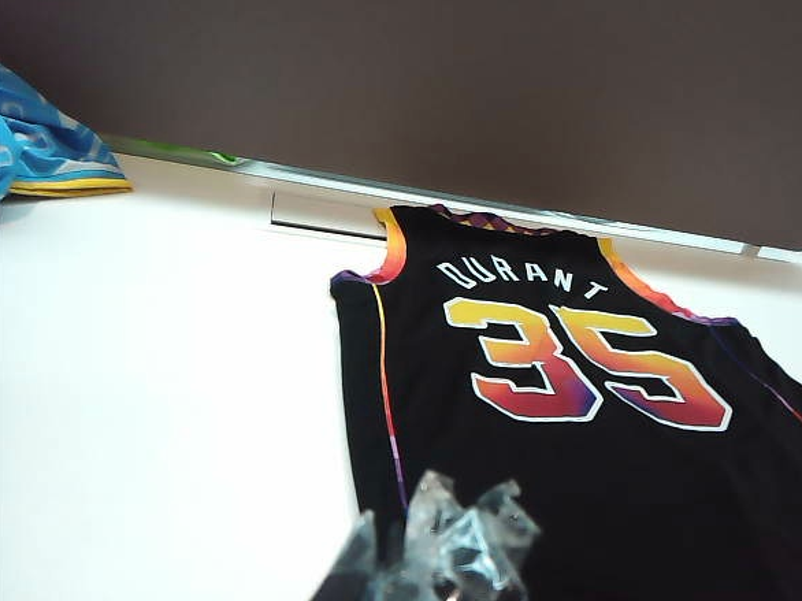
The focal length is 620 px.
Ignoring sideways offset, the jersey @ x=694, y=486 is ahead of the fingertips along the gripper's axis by 239 mm.
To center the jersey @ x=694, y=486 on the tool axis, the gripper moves 174 mm to the right and 231 mm down.
